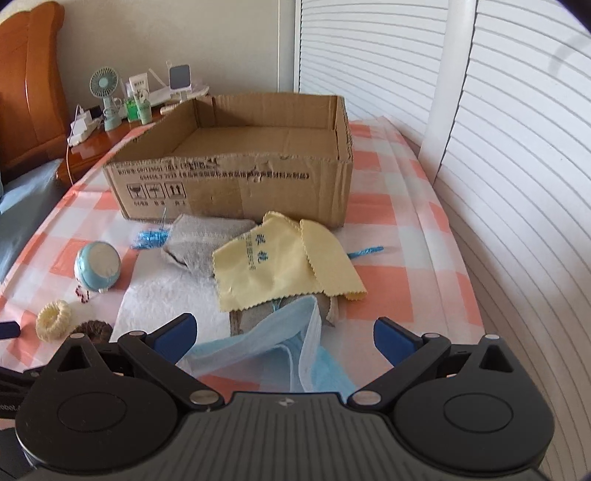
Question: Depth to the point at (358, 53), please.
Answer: roughly 518mm

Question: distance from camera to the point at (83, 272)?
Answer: roughly 193mm

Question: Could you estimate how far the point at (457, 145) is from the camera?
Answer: roughly 318mm

